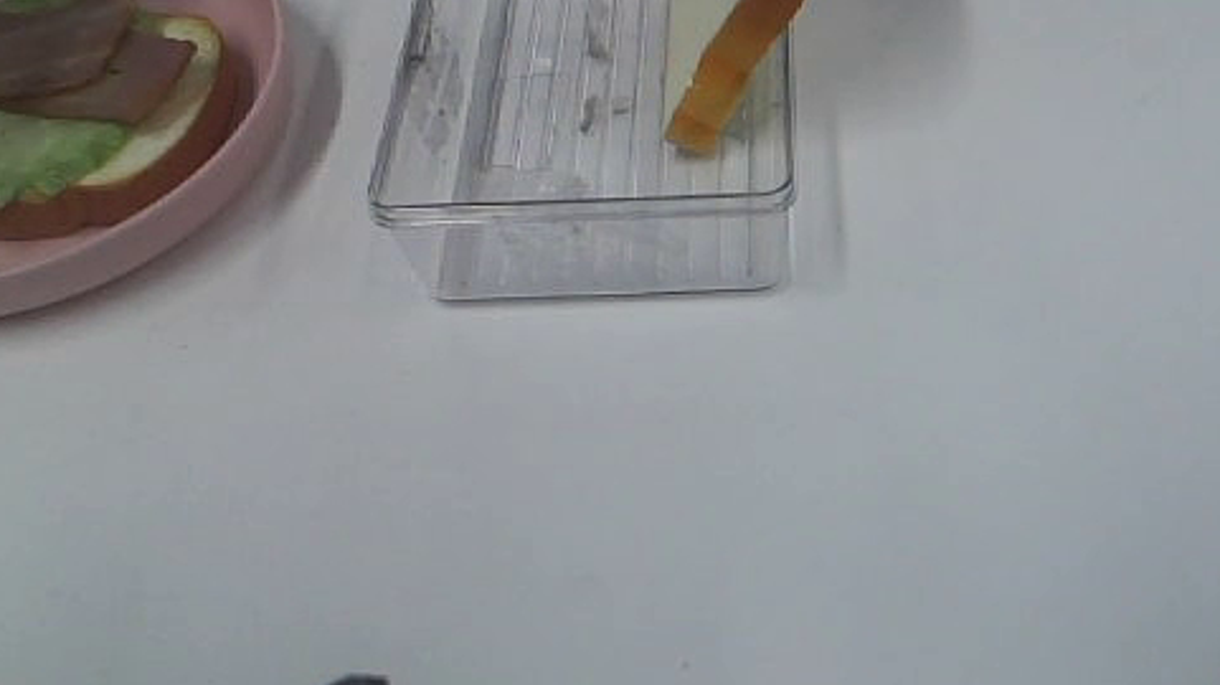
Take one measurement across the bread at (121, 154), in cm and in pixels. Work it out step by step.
Physical span: about 9.5 cm
Edge pixels: (45, 237), (225, 44)
Span in the image = sqrt((225 - 45)^2 + (237 - 44)^2) = 264 px
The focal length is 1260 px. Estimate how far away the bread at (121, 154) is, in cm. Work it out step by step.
Depth = focal length * physical span / span in the image = 1260 * 9.5 / 264 = 45.3 cm
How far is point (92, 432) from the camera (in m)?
0.41
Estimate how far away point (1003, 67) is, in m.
0.49
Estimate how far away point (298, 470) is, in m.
0.40
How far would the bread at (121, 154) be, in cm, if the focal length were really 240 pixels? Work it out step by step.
Depth = focal length * physical span / span in the image = 240 * 9.5 / 264 = 8.6 cm
